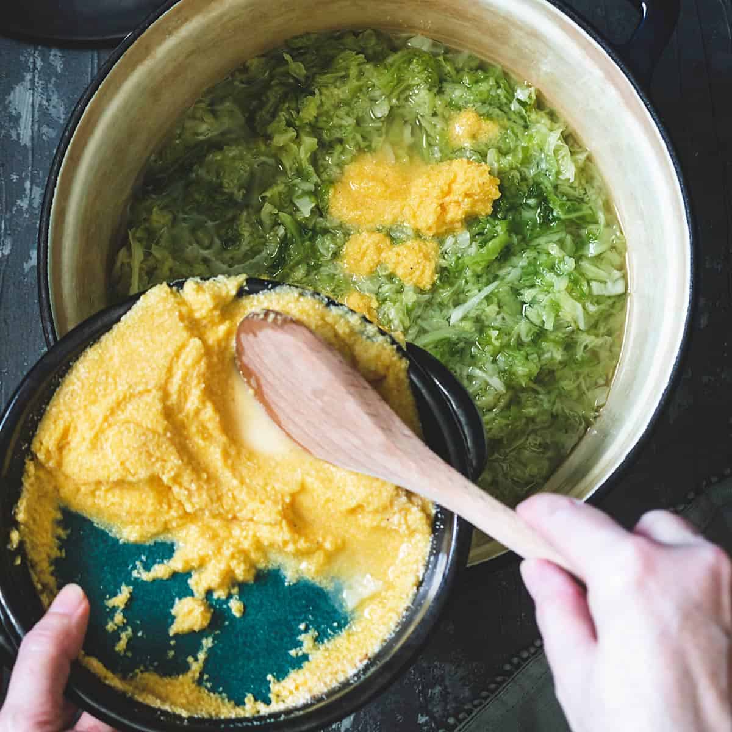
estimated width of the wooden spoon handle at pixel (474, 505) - 1.4 cm
